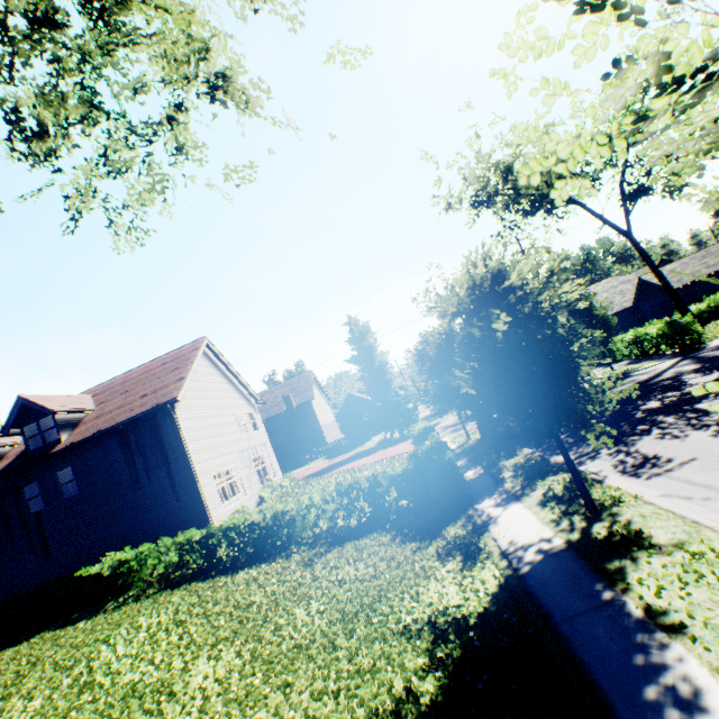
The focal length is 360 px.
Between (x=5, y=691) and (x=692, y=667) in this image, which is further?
(x=5, y=691)

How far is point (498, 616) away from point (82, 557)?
2074 centimetres

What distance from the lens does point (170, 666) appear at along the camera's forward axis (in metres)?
7.42

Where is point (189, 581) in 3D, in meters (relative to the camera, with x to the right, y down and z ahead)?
(-5.87, 7.65, 12.39)

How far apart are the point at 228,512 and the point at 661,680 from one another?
18.4 metres

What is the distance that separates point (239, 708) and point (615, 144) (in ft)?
26.8

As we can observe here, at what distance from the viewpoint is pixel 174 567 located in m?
13.9

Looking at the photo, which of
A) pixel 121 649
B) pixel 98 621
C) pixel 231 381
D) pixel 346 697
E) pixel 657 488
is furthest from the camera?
pixel 231 381

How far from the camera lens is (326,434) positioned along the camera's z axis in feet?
151

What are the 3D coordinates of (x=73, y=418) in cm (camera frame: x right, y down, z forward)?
(-1588, 328, 1997)

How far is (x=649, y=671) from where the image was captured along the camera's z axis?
4.08 m

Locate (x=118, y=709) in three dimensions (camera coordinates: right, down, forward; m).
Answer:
(-4.34, 6.30, 6.47)

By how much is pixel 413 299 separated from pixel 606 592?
207 ft

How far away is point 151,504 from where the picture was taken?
58.0ft

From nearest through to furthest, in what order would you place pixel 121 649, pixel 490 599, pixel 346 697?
1. pixel 346 697
2. pixel 490 599
3. pixel 121 649

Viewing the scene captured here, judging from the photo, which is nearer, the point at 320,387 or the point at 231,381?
the point at 231,381

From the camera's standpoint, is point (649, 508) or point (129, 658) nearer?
point (649, 508)

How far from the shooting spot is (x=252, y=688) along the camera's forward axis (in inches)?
238

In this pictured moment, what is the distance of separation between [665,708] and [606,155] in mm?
5268

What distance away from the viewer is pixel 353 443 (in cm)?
4162

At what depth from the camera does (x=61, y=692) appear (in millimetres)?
7602

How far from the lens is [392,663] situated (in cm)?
564

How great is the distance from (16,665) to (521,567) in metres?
13.3
